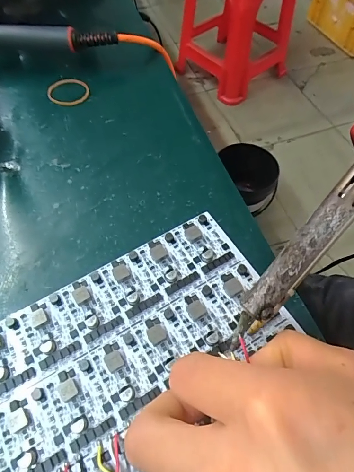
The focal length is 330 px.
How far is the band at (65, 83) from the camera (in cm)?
27.6
